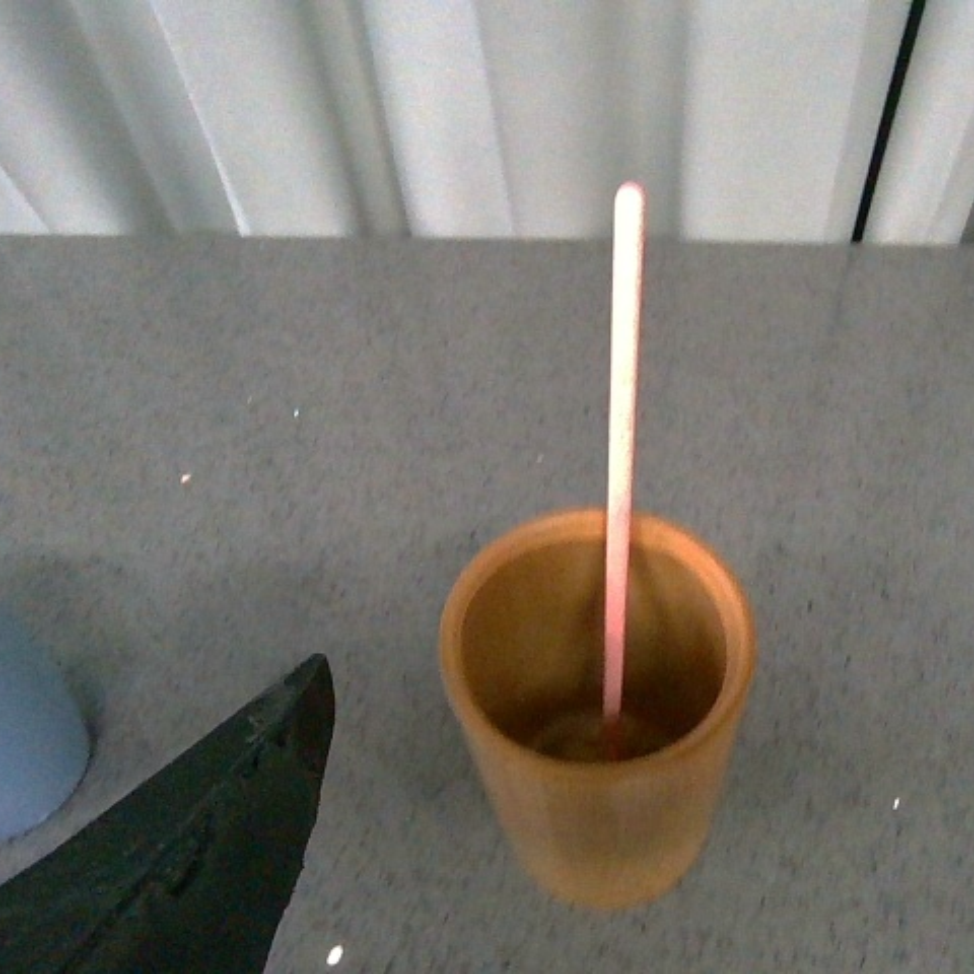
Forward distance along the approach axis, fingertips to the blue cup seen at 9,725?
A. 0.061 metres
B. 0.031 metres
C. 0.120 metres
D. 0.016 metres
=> C
